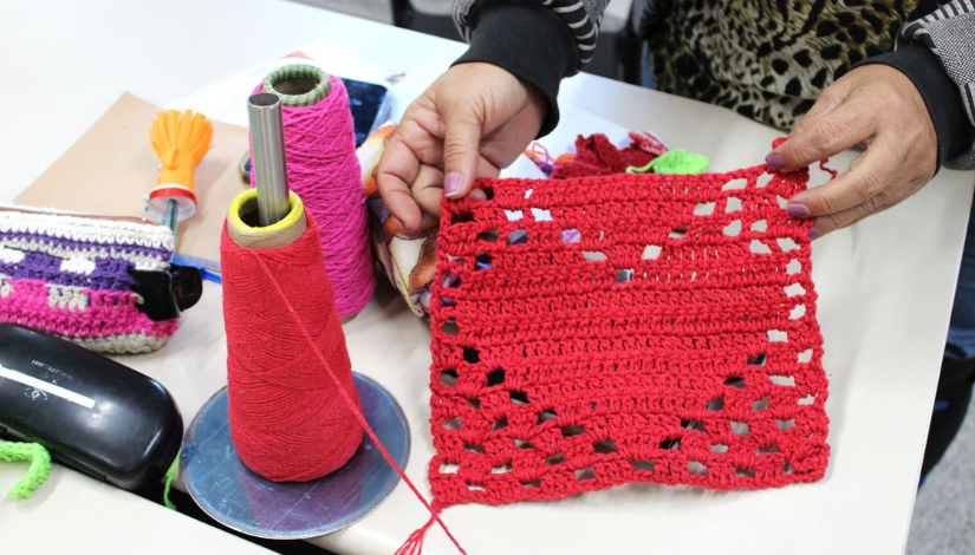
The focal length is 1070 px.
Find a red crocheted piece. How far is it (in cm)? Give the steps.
Position in the image: (624, 339)
Opposite edges: (433, 357), (812, 318)
Size in the image = √((812 − 433)² + (357 − 318)²) = 381 px
Actual size ≈ 27.3 cm
Depth = focal length × actual size ÷ size in the image = 1070 × 27.3 ÷ 381 = 76.7 cm
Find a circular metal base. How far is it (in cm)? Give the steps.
Position in the image: (293, 497)
Opposite edges: (187, 485), (404, 462)
Size in the image = √((404 − 187)² + (485 − 462)²) = 218 px
Actual size ≈ 14.7 cm
Depth = focal length × actual size ÷ size in the image = 1070 × 14.7 ÷ 218 = 72.2 cm
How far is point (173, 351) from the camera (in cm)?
81.0
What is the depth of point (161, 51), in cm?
111.4
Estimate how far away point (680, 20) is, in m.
1.070
